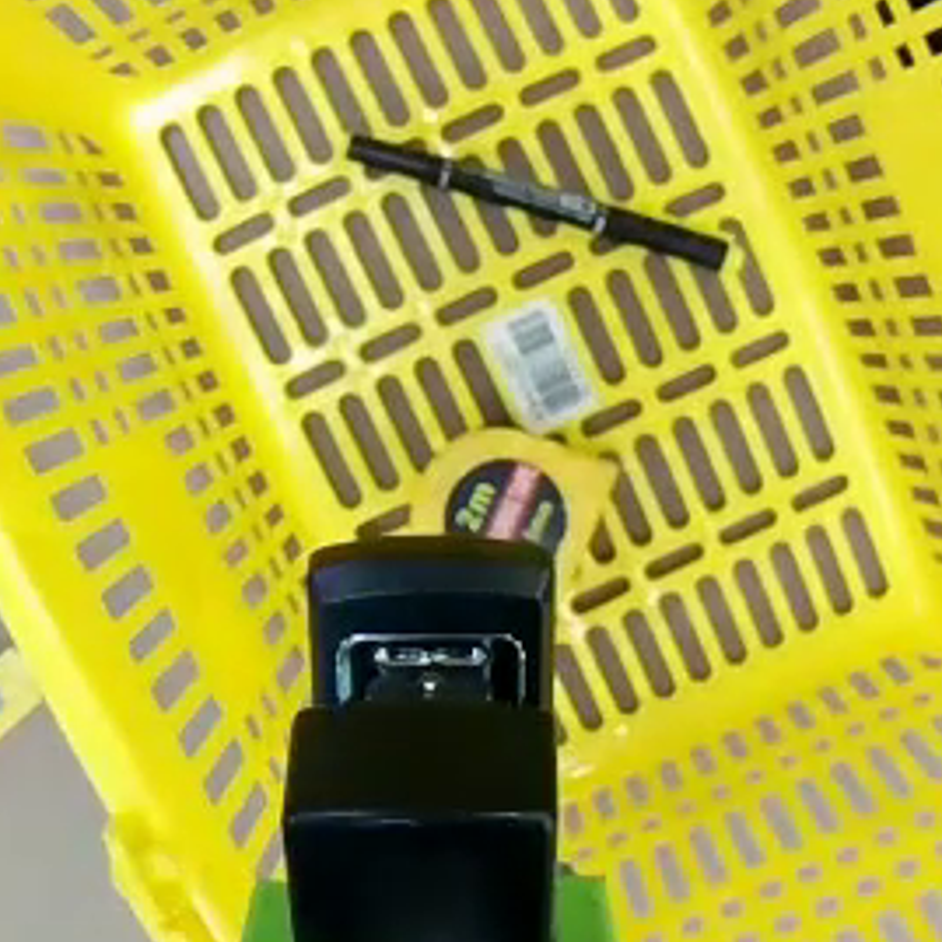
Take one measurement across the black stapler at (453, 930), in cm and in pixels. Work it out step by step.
Actual size ≈ 2.5 cm
Endpoints: (291, 935), (557, 927)
Size in pixels = √((557 - 291)² + (935 - 927)²) = 266 px
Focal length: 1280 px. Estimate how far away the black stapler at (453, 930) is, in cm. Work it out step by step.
Distance from the camera = focal length · actual size / size in pixels = 1280 · 2.5 / 266 = 12.0 cm
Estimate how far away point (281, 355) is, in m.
0.418
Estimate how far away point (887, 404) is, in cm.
39.0
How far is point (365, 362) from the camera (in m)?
0.414
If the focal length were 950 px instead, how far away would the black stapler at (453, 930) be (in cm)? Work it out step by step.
Distance from the camera = focal length · actual size / size in pixels = 950 · 2.5 / 266 = 8.9 cm
